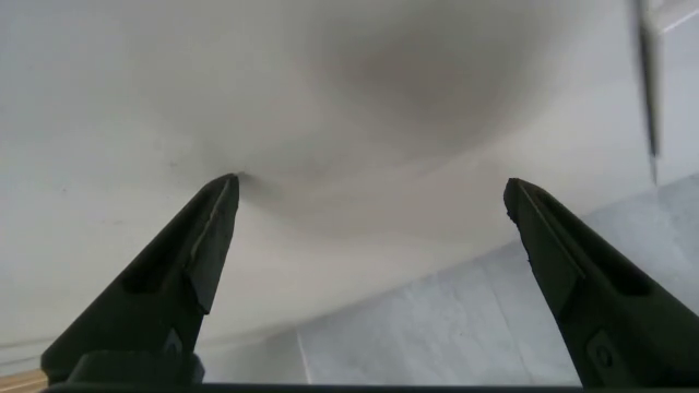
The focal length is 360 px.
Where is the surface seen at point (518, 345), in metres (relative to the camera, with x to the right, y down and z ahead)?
(0.294, 0.262, 0.620)

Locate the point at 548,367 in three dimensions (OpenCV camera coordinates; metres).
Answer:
(0.328, 0.284, 0.585)

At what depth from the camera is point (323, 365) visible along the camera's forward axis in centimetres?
92.7

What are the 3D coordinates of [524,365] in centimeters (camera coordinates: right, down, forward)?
(30.1, 29.2, 61.0)

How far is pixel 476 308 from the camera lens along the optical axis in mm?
675

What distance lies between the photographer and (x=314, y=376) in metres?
0.933

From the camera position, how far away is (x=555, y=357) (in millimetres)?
579

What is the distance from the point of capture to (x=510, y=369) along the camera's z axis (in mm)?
625

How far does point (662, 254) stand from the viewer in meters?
0.500

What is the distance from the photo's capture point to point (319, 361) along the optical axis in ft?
3.081

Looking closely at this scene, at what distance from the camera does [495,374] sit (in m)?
0.641

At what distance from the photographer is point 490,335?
2.143 ft
